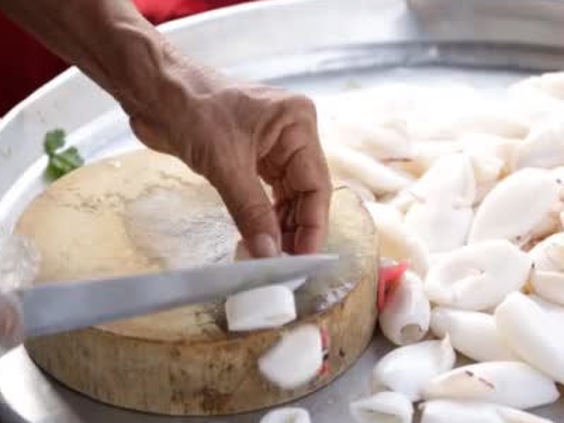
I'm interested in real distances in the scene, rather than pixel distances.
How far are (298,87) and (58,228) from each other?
393 millimetres

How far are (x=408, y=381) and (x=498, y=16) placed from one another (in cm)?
58

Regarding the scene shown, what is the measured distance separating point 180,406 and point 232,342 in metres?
0.08

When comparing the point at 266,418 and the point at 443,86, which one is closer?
the point at 266,418

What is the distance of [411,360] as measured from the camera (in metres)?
0.79

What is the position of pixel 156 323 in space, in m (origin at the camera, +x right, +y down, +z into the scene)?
(-0.09, 0.08, 0.75)

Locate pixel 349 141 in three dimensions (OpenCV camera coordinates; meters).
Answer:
(0.07, -0.07, 0.97)

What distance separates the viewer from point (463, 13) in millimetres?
1196

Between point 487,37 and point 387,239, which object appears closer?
point 387,239

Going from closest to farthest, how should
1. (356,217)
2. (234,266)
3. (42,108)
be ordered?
1. (234,266)
2. (356,217)
3. (42,108)

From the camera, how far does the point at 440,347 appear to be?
2.62 ft

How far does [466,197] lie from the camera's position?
90 centimetres

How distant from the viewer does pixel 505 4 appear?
118 centimetres

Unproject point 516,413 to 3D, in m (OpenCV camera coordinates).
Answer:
(0.17, 0.15, 0.72)

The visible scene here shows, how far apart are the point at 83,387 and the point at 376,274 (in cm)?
25

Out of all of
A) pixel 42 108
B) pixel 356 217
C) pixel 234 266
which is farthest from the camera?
pixel 42 108

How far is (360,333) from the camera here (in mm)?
817

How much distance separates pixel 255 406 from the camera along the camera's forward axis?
77cm

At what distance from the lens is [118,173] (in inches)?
35.7

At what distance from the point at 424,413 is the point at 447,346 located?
0.07m

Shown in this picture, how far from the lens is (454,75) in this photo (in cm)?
115

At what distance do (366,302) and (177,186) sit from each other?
0.21 metres

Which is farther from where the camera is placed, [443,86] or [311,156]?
[443,86]
